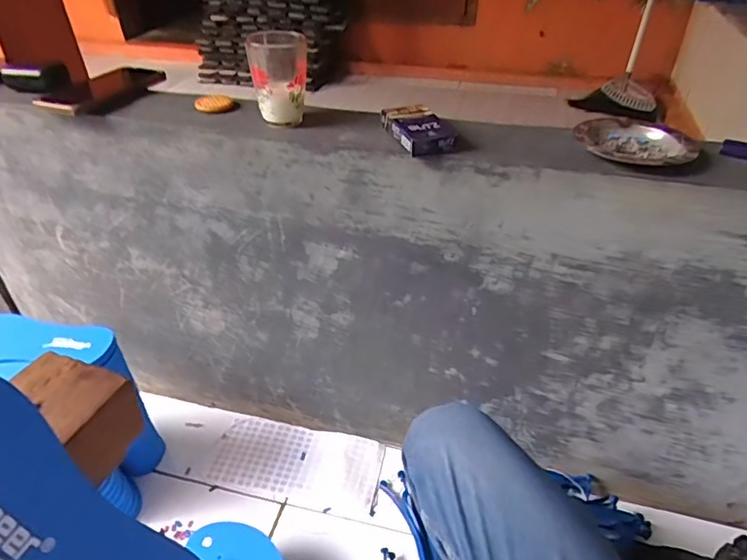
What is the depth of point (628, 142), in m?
0.533
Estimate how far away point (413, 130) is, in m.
0.555
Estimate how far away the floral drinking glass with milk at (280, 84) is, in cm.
61.0
